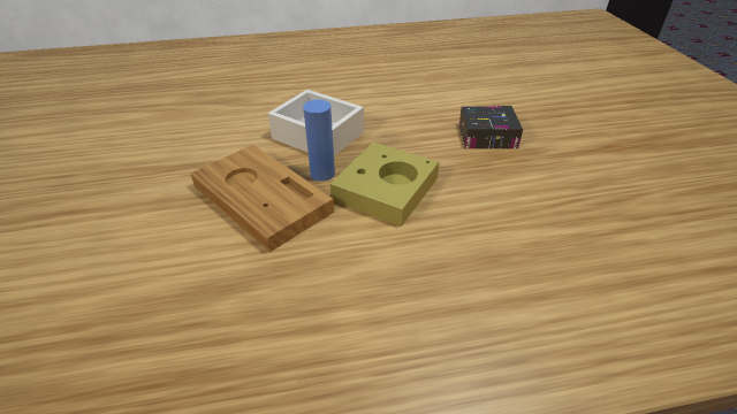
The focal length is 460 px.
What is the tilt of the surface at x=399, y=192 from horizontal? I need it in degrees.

0 deg

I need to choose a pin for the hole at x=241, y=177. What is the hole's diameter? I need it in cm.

3.5 cm

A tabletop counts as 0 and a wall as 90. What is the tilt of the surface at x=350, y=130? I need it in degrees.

90 deg

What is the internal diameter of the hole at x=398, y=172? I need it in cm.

4.3 cm

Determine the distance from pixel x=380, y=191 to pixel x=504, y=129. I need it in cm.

19.1 cm

